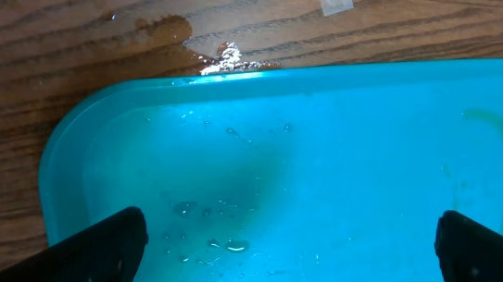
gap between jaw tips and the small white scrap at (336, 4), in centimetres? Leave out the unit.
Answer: 16.0
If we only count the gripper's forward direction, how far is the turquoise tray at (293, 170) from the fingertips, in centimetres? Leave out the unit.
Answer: 9.4
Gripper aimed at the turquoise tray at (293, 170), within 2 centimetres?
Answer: no
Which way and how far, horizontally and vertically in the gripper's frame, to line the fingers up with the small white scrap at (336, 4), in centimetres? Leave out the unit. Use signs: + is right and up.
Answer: 3.1, 5.2
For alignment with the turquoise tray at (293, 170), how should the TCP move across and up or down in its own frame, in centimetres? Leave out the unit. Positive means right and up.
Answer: 0.2, -4.8
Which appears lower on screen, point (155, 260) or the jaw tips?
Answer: point (155, 260)
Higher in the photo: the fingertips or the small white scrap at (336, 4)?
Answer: the small white scrap at (336, 4)
